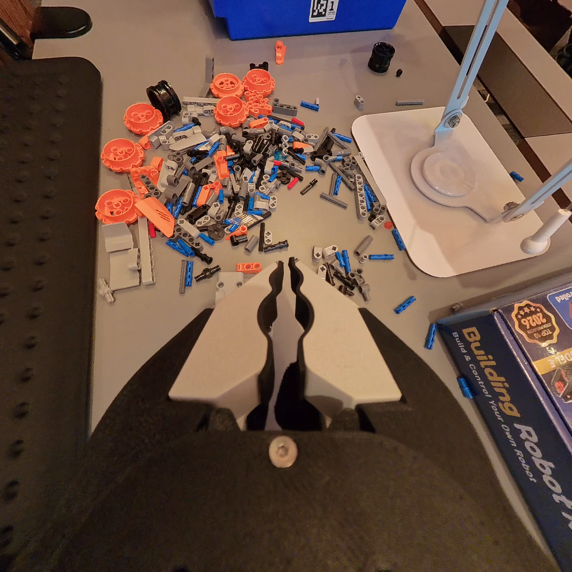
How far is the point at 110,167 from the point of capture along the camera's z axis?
0.789ft

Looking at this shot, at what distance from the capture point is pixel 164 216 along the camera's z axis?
221mm

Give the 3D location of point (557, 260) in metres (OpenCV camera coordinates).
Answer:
(0.288, -0.027, 0.255)

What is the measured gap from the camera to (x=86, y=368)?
0.594 ft

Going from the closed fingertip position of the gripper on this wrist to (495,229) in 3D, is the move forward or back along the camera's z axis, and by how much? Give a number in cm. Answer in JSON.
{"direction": "forward", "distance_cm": 10.6}

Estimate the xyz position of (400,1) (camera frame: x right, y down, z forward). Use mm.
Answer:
(168, -418, 352)

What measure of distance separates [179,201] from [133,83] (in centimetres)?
19.3

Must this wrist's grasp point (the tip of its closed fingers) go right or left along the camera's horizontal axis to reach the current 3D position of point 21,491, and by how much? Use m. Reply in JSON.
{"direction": "left", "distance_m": 0.157}

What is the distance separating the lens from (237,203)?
0.25m

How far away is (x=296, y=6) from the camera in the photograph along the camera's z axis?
1.061ft

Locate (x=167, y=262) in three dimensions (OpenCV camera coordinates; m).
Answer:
(-0.108, -0.021, 0.219)

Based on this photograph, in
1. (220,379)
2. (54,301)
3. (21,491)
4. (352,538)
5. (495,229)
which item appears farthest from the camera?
(495,229)

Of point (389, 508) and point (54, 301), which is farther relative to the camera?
point (54, 301)

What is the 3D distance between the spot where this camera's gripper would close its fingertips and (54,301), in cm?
18.1

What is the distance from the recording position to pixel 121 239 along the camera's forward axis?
212mm

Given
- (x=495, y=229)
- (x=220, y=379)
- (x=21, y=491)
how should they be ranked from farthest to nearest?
(x=495, y=229), (x=21, y=491), (x=220, y=379)

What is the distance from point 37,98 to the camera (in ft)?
0.81

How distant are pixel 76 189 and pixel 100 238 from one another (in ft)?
0.16

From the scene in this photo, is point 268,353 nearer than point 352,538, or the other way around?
point 352,538

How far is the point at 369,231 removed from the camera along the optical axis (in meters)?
0.25

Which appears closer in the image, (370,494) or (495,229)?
(370,494)

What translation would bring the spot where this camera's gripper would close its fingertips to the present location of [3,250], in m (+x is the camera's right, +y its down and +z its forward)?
(-0.224, -0.014, 0.037)

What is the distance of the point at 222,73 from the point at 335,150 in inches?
6.57

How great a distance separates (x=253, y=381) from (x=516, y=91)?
1.799ft

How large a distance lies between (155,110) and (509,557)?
37.3 cm

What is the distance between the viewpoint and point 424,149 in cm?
28.5
